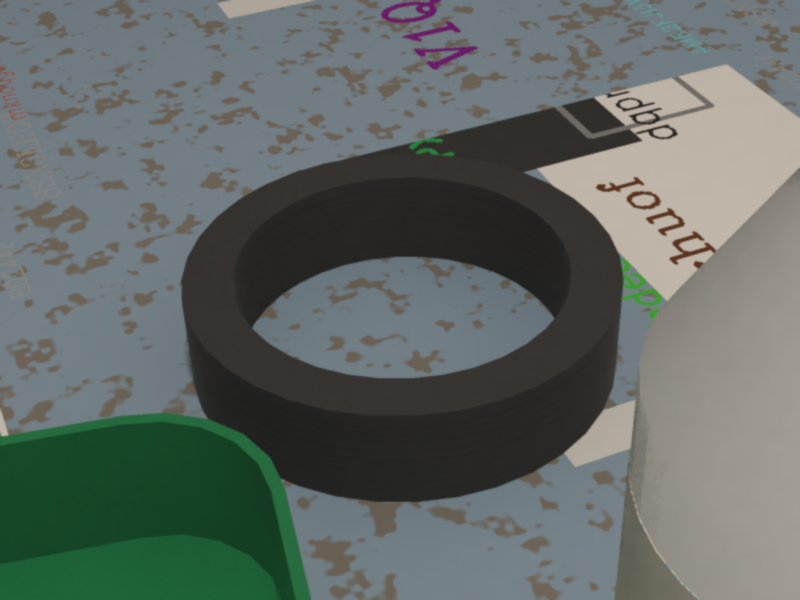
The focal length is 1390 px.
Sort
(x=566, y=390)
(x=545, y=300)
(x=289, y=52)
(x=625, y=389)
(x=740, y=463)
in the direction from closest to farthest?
(x=740, y=463), (x=566, y=390), (x=625, y=389), (x=545, y=300), (x=289, y=52)

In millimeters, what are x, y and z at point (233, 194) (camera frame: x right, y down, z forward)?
(-46, -29, 382)

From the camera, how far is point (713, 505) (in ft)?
0.47

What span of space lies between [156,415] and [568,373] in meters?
0.08

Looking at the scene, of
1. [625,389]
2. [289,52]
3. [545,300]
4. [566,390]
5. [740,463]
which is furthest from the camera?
[289,52]

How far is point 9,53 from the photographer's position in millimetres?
453

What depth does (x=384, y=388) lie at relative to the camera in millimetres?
279

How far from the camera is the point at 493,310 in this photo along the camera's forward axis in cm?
33.8

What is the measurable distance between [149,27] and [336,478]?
0.23 metres

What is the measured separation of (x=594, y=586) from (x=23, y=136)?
9.08 inches

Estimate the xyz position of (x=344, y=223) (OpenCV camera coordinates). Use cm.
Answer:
(-1.4, -1.9, 34.7)

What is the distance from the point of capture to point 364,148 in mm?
400

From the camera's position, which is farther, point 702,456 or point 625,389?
point 625,389

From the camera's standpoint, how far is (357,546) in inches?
10.93

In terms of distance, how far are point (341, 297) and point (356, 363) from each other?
2.6cm

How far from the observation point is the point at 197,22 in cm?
46.8

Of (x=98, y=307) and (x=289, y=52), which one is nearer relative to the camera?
(x=98, y=307)

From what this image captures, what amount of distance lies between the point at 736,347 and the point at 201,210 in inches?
9.92

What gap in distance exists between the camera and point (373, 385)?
280 mm

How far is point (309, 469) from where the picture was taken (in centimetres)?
28.7

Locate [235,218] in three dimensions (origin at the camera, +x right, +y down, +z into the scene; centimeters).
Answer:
(-3.9, -1.9, 32.9)

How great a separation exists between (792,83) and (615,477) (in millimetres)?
183
